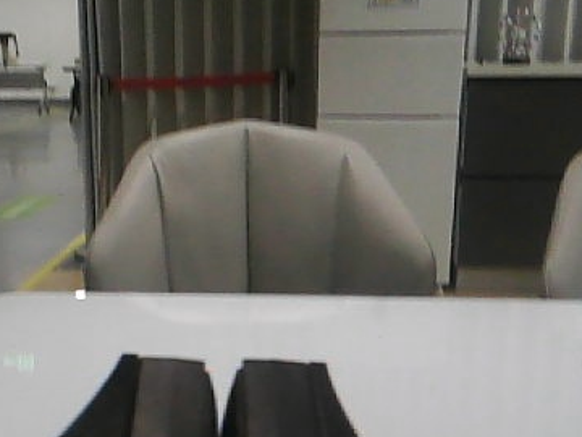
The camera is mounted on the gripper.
In the real scene, pixel [353, 284] and pixel [101, 227] are separated by 37.0 cm, point to point.
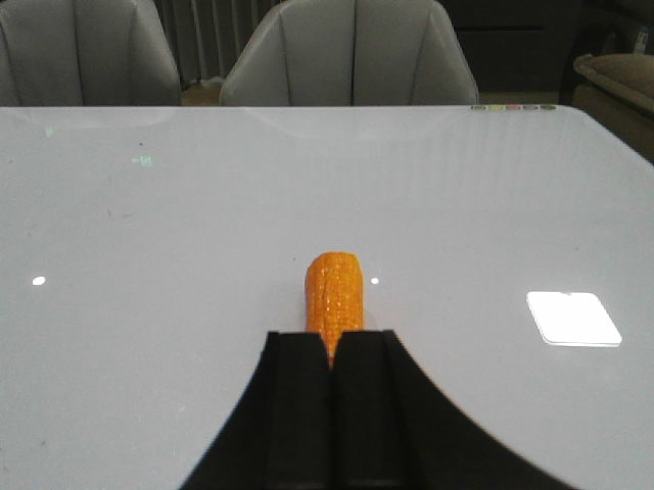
In the real scene, pixel [453, 436] and pixel [235, 475] are separated by 3.4 cm, point to point.
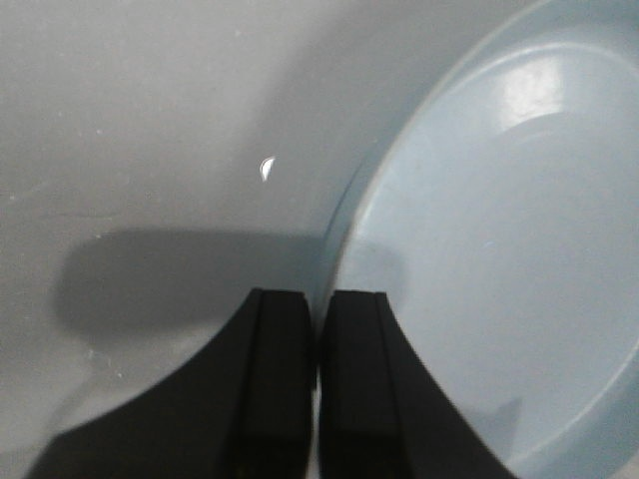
In the real scene, pixel [107, 174] and pixel [269, 399] are separated by 6.4 cm, point to point.
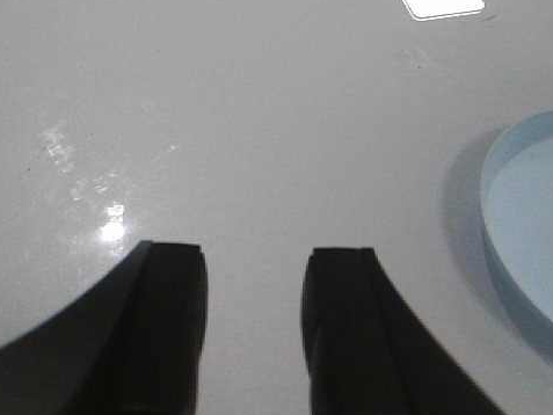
In the real scene, pixel [285, 31] and pixel [351, 283] are separated by 37.9 cm, point to point.
